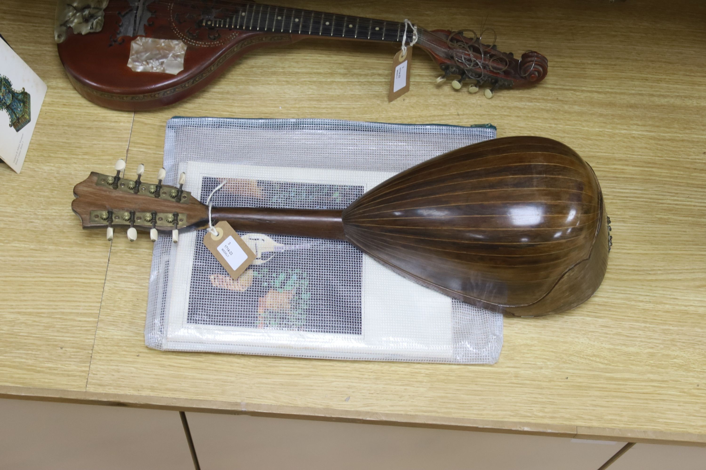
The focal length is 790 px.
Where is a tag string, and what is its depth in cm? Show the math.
Location: (210, 206)
Edges: (210, 233), (216, 186)
Size in the image = √((216 − 210)² + (233 − 186)²) = 47 px
Physical size ≈ 5.4 cm
Distance from the camera = focal length × physical size / size in the image = 790 × 5.4 / 47 = 90.8 cm
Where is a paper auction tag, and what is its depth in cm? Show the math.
Location: (229, 249)
Edges: (215, 225), (244, 271)
Size in the image = √((244 − 215)² + (271 − 225)²) = 54 px
Physical size ≈ 6.2 cm
Distance from the camera = focal length × physical size / size in the image = 790 × 6.2 / 54 = 90.7 cm
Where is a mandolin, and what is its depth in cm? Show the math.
Location: (423, 221)
Edges: (72, 204), (610, 238)
Size in the image = √((610 − 72)² + (238 − 204)²) = 539 px
Physical size ≈ 58.5 cm
Distance from the camera = focal length × physical size / size in the image = 790 × 58.5 / 539 = 85.7 cm
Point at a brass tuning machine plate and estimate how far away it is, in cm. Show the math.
Location: (140, 218)
Edges: (90, 216), (186, 221)
Size in the image = √((186 − 90)² + (221 − 216)²) = 96 px
Physical size ≈ 10.7 cm
Distance from the camera = focal length × physical size / size in the image = 790 × 10.7 / 96 = 88.1 cm
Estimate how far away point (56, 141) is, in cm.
97.1
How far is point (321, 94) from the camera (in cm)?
101.9
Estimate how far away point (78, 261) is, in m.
0.915
